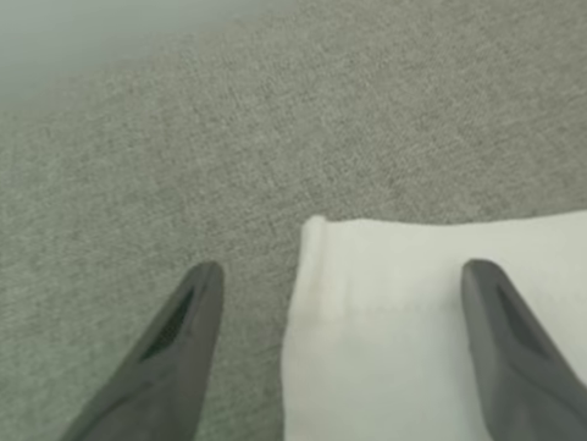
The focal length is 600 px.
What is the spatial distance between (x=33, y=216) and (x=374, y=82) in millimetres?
85

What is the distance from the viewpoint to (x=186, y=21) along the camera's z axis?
1.016 feet

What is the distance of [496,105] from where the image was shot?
0.137 m

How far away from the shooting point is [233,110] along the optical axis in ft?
0.480

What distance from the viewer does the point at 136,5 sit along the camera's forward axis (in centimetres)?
29.5

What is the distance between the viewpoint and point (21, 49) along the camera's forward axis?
11.42 inches

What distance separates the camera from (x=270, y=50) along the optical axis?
6.24 inches

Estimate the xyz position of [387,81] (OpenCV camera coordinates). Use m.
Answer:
(0.023, -0.034, 0.145)

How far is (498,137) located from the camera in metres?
0.131

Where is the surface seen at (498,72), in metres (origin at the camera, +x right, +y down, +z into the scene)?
(0.051, -0.036, 0.144)

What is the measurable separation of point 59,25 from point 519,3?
0.215 m

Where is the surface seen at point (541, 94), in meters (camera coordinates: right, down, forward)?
(0.059, -0.030, 0.139)

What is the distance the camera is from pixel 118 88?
0.526 ft

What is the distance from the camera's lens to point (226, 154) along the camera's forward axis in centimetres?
13.8
